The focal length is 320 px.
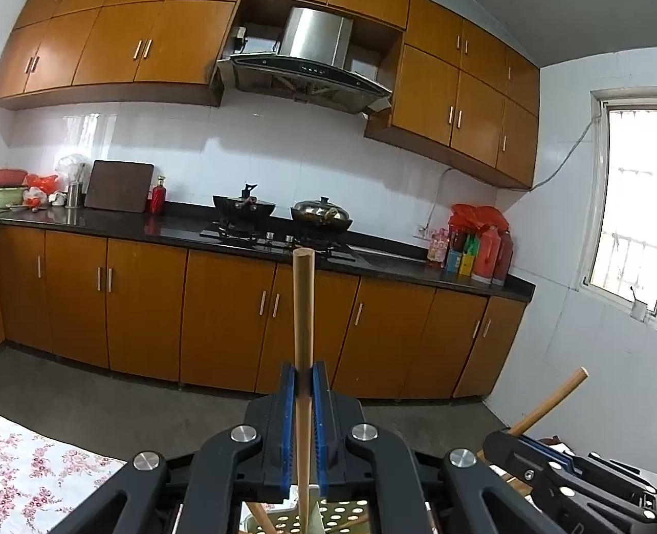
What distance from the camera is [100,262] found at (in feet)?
3.519

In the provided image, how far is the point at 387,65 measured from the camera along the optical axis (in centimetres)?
152.1

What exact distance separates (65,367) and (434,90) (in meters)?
2.385

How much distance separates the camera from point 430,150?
1699mm

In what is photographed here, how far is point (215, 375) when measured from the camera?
131.5 centimetres

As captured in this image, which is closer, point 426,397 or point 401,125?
point 401,125

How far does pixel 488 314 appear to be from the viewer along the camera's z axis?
1572mm

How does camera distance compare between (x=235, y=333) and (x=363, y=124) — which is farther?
(x=363, y=124)

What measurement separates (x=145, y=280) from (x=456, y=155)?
1.713 meters

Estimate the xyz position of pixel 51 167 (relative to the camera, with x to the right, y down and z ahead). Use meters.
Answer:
(-1.701, -0.682, 1.334)

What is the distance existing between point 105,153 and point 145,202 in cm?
44.3

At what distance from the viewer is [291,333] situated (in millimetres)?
1345

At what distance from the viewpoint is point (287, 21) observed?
1.264m

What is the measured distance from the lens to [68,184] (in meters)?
1.331

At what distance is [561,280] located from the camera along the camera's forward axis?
1.428 m

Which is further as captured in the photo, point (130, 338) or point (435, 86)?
point (435, 86)

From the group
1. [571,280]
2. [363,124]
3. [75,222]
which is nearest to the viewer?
[75,222]

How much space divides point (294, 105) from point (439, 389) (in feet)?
5.945

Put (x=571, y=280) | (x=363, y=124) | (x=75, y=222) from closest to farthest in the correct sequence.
(x=75, y=222) < (x=571, y=280) < (x=363, y=124)

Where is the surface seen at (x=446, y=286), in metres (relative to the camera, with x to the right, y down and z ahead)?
(0.582, 0.090, 1.472)

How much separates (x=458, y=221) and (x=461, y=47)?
1.115 meters

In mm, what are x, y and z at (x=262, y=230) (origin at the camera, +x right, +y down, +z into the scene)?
(-312, -178, 1481)

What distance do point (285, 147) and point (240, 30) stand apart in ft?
2.540
